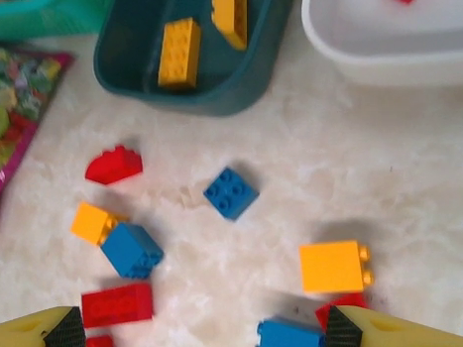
Scanning the image column by column from left to right, which do you reach first, the blue brick seen at column 129, row 248 or the yellow lego seen at column 332, row 266? the blue brick
If the blue brick seen at column 129, row 248 shifted slightly right in the frame, would the horizontal distance between the blue brick seen at column 129, row 248 and the yellow lego seen at column 332, row 266 shrink? yes
